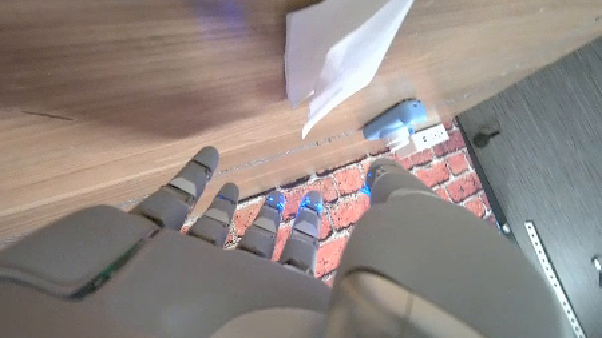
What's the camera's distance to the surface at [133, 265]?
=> The camera is 62 millimetres from the surface at [133, 265].
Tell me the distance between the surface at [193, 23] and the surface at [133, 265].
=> I get 93 millimetres.
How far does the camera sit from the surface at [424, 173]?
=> Somewhere near 920 millimetres.
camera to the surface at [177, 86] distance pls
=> Roughly 150 millimetres from the viewpoint.
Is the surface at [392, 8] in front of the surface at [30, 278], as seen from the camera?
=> No
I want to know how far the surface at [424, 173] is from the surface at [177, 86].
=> About 881 millimetres, straight-line.
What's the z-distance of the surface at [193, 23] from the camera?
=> The depth is 118 millimetres.
